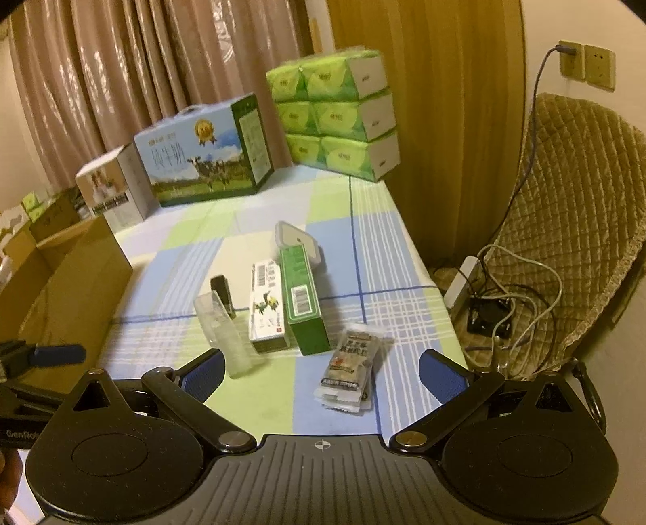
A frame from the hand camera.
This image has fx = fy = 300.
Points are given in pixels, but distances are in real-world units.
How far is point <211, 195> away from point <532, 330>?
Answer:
81.4 cm
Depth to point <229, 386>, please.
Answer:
29.2 cm
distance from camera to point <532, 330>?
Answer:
58.7 cm
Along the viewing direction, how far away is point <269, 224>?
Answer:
51.4 cm
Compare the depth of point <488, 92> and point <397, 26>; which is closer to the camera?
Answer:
point <397, 26>
